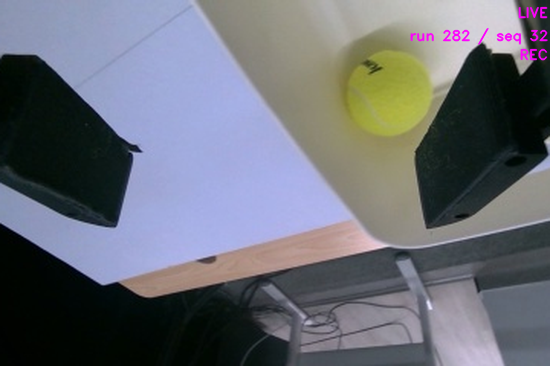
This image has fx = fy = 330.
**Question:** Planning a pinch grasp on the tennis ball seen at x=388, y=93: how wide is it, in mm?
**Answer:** 66 mm

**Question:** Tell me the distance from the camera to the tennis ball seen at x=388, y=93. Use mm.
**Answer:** 243 mm

